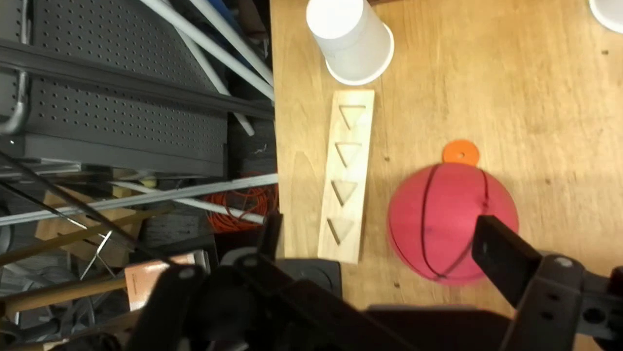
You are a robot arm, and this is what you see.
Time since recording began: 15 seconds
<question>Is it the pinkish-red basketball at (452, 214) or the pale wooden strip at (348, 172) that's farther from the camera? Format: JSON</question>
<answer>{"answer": "pale wooden strip"}</answer>
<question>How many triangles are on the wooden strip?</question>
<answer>Four triangles</answer>
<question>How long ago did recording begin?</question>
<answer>Recording began 15 seconds ago.</answer>
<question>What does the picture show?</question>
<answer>A wooden tabletop seen from above holds a red ball-like object, a pale wooden strip, an orange disc and white cups, with clutter beside the table and dark gripper parts in front.</answer>
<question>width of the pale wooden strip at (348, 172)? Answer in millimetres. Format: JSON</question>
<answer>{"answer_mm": 53}</answer>
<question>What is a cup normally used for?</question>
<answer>Holding drinks</answer>
